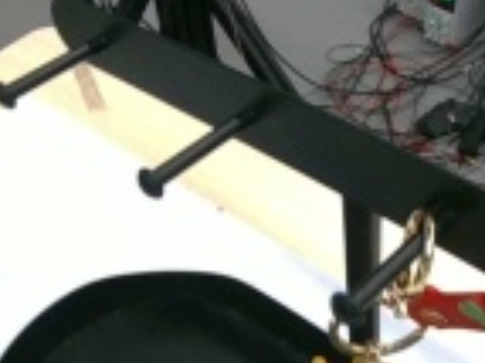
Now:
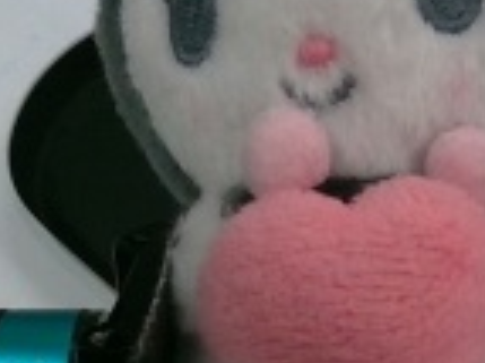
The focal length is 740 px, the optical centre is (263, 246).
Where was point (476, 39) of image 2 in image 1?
out of view
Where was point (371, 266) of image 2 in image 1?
out of view
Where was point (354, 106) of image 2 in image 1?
out of view
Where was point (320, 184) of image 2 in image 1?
out of view
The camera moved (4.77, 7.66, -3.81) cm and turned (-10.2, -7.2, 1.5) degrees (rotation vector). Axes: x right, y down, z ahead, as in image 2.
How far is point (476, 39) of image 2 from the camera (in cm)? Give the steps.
Same point in image 1: out of view, so can't triangulate
Depth ≈ 8.1 cm
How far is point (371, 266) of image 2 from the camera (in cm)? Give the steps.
Same point in image 1: out of view, so can't triangulate
Depth ≈ 7.1 cm
